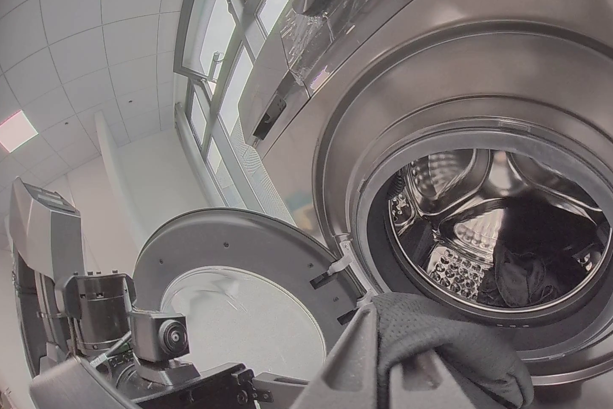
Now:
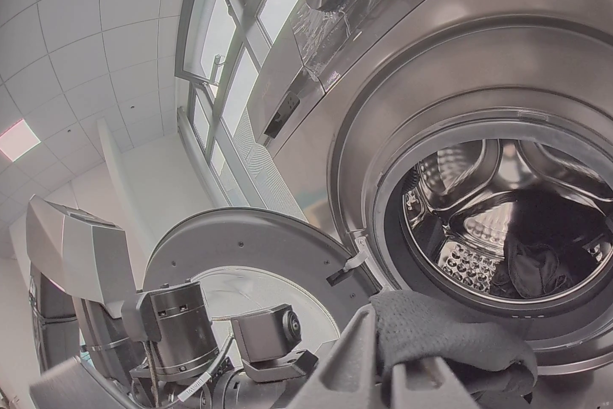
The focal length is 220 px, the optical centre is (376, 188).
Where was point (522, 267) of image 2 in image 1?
[509, 275]
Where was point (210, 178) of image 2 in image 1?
[205, 176]
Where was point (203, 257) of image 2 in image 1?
[189, 256]
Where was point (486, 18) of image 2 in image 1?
[467, 24]
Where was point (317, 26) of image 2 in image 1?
[302, 31]
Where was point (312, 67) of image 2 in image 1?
[297, 71]
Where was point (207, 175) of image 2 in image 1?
[203, 173]
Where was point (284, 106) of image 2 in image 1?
[273, 108]
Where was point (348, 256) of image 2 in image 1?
[332, 260]
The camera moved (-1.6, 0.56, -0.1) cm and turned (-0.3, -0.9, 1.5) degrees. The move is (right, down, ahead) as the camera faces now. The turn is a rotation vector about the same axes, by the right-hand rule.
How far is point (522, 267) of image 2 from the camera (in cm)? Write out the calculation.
Match in image 1: (509, 275)
Lens distortion: too large to triangulate
Depth by eye ≈ 34.6 cm
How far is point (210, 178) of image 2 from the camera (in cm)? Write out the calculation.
Match in image 1: (205, 176)
Lens distortion: too large to triangulate
Depth by eye ≈ 296.8 cm
